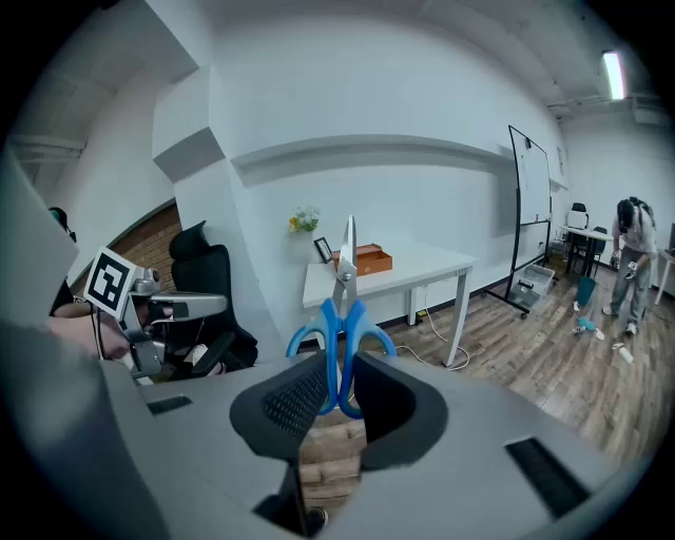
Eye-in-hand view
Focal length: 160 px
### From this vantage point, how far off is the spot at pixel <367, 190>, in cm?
106.7 cm

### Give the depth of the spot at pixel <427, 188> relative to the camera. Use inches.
44.1 in

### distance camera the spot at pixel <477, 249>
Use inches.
54.2 in

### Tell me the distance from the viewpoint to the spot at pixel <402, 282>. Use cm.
58.5 cm

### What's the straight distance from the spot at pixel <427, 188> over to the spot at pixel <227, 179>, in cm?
143.1 cm

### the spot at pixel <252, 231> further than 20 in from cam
yes

